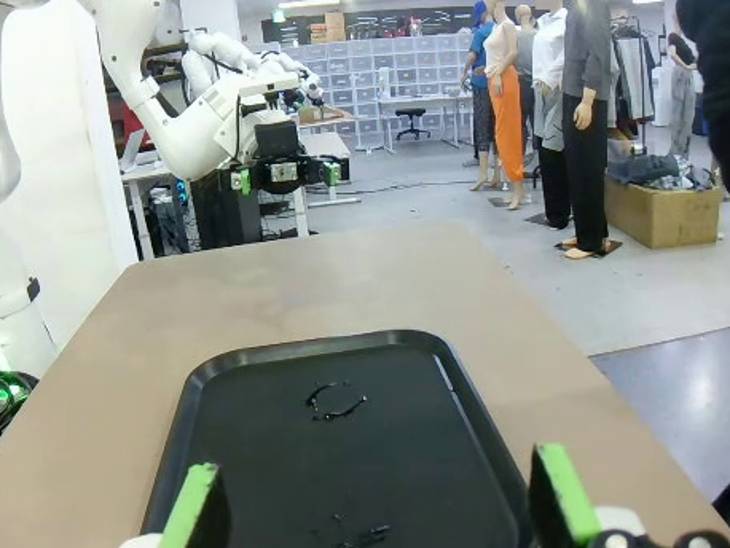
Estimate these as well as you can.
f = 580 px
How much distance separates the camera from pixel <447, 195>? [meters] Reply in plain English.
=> The distance between the camera and pixel <447, 195> comes out to 4.85 m.
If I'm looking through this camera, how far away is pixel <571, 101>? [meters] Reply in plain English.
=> From the look of it, pixel <571, 101> is 3.02 m from the camera.
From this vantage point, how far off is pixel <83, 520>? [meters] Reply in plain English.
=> Looking through the camera, pixel <83, 520> is about 0.37 m away.
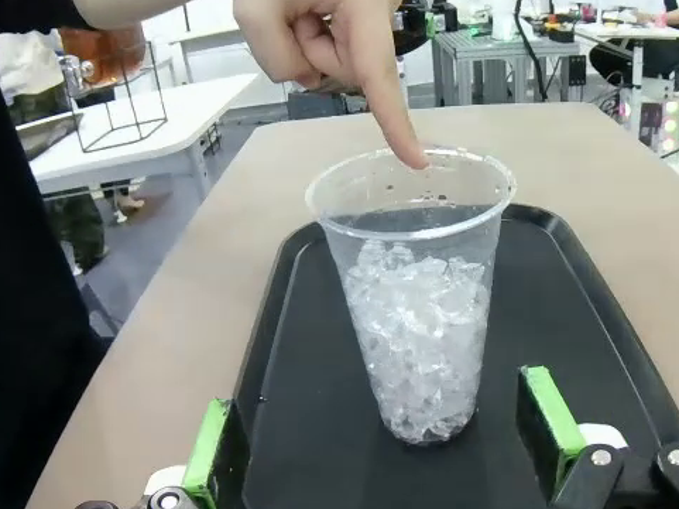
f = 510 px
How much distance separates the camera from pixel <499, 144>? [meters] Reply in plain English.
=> The distance between the camera and pixel <499, 144> comes out to 0.67 m.
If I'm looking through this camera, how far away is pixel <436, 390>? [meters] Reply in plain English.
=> From the look of it, pixel <436, 390> is 0.25 m from the camera.
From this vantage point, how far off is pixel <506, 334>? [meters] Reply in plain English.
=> Looking through the camera, pixel <506, 334> is about 0.35 m away.
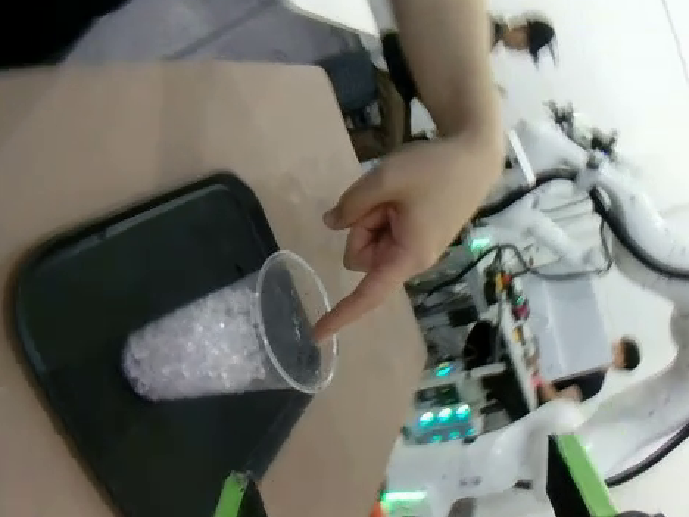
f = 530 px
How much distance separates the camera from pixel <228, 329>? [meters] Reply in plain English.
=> The distance between the camera and pixel <228, 329> comes out to 0.32 m.
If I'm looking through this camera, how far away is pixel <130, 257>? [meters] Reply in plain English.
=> From the look of it, pixel <130, 257> is 0.42 m from the camera.
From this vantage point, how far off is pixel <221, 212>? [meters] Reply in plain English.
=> Looking through the camera, pixel <221, 212> is about 0.55 m away.
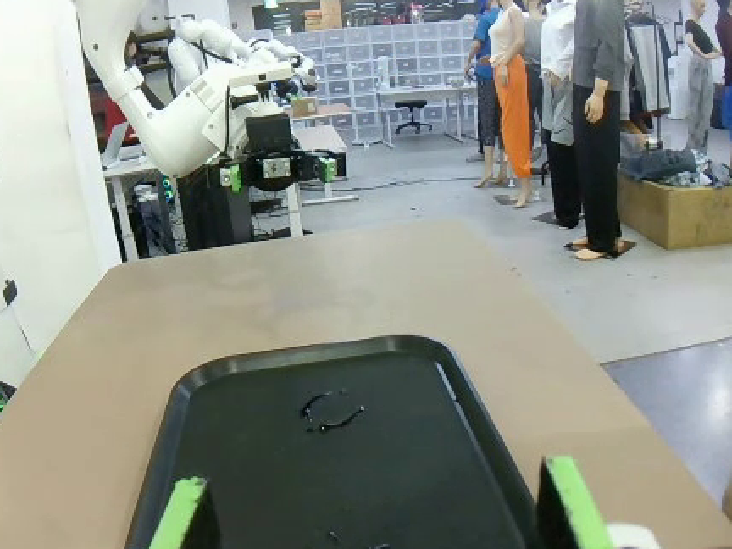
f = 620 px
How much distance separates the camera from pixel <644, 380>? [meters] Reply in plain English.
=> The distance between the camera and pixel <644, 380> comes out to 2.09 m.
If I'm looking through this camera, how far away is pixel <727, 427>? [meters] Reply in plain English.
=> From the look of it, pixel <727, 427> is 1.75 m from the camera.
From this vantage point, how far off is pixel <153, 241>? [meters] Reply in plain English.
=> Looking through the camera, pixel <153, 241> is about 3.56 m away.
